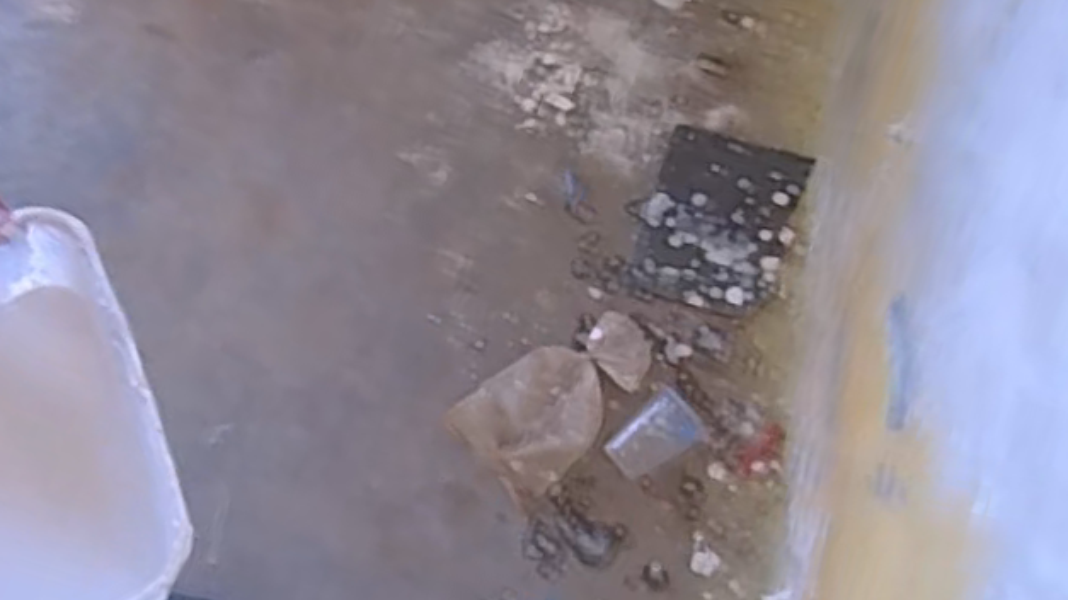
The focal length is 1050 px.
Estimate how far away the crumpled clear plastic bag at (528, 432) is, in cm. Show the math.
Edge pixels: (476, 462), (598, 370)
Physical size: about 16.4 cm
Size in the image = sqrt((598 - 476)^2 + (462 - 370)^2) = 153 px
Depth = focal length * physical size / size in the image = 1050 * 16.4 / 153 = 112.5 cm
